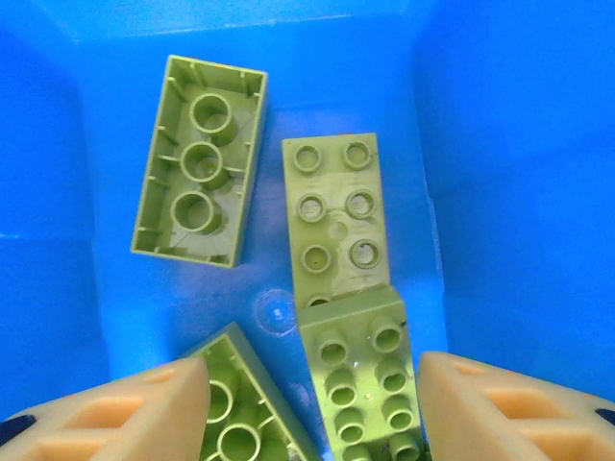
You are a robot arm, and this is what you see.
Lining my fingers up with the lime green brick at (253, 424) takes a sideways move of two centimetres left.
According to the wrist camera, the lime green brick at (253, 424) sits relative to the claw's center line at three centimetres down.
